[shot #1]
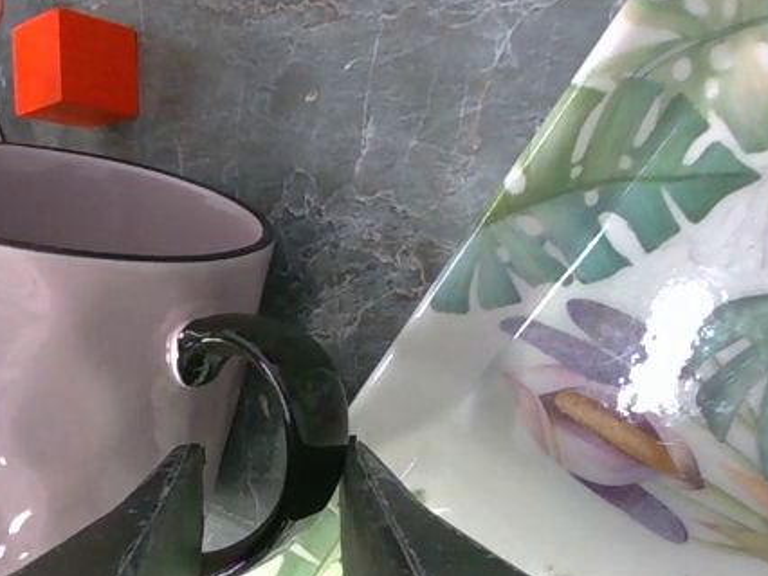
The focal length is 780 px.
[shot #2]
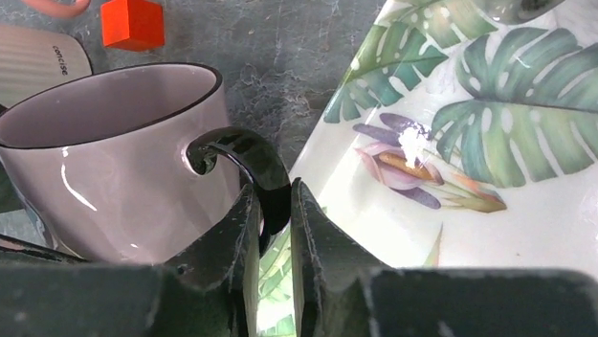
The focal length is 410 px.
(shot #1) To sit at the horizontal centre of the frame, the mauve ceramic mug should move right.
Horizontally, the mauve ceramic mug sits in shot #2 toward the left.
